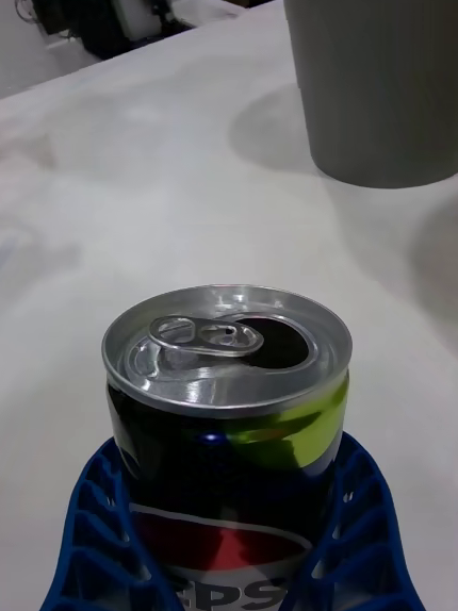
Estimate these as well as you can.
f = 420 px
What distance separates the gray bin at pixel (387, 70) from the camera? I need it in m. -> around 0.281 metres
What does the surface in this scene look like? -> It is a broad, pale whitish surface with soft shadows on it.
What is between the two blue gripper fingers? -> a soda can
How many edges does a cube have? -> A cube has twelve edges.
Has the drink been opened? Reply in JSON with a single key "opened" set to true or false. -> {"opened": true}
